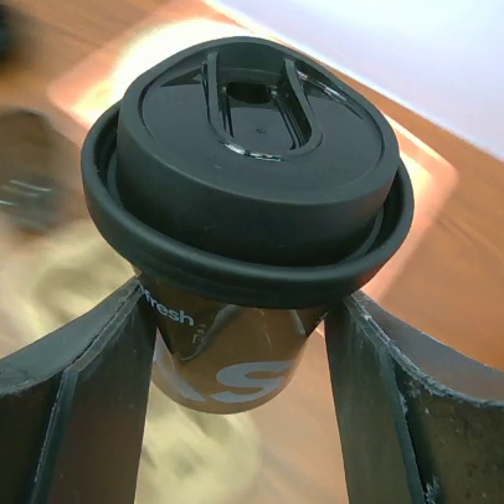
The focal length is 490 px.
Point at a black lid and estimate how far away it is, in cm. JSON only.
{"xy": [253, 162], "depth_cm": 10.5}
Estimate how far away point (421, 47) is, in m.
0.522
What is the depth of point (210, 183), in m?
0.095
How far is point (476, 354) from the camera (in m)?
0.471
